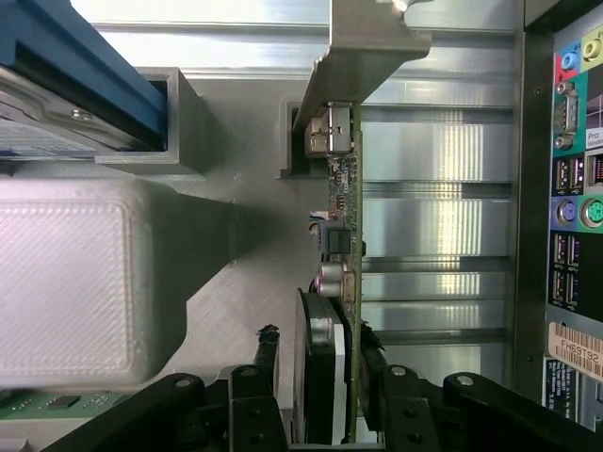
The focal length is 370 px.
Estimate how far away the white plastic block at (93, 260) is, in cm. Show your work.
Physical size ≈ 2.7 cm
Endpoints: (93, 180), (93, 384)
Apparent size = 384 − 180 = 204 px
Depth = focal length × physical size / apparent size = 370 × 2.7 / 204 = 4.9 cm
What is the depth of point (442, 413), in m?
0.093
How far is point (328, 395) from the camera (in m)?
0.116
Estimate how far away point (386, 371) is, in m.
0.105
